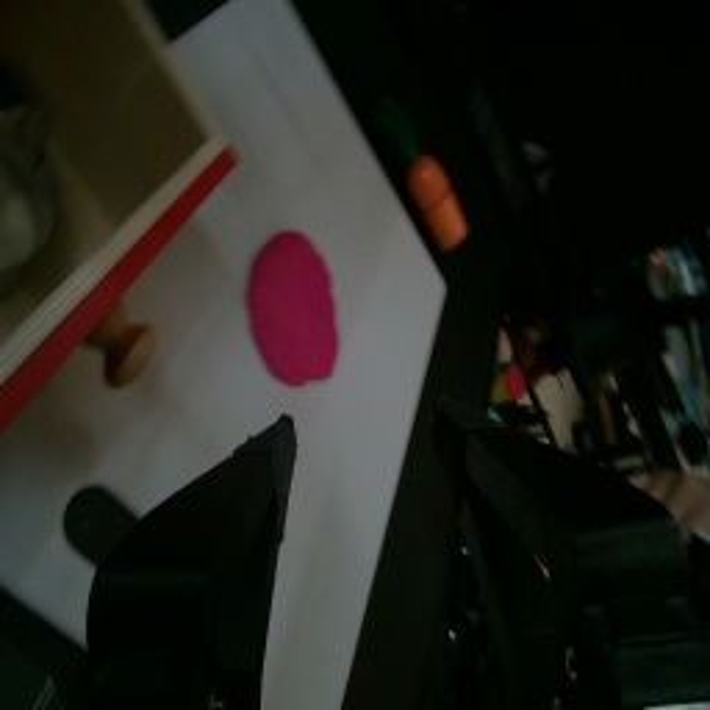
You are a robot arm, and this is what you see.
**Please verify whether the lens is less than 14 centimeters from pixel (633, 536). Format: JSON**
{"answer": true}

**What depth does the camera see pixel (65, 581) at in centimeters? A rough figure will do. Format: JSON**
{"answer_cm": 18}

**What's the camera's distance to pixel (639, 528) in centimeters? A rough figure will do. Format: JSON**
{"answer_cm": 7}

